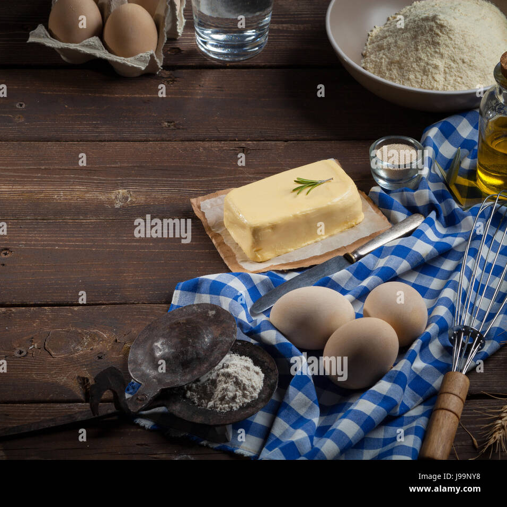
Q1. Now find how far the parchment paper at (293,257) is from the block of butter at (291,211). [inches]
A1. about 1.4 inches

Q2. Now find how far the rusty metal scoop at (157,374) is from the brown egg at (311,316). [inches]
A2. about 4.3 inches

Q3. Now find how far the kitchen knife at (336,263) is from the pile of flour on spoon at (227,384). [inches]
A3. about 5.7 inches

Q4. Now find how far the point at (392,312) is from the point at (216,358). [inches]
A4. about 4.8 inches

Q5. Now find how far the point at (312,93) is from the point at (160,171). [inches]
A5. about 6.4 inches

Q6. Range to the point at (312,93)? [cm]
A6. about 87.9 centimeters

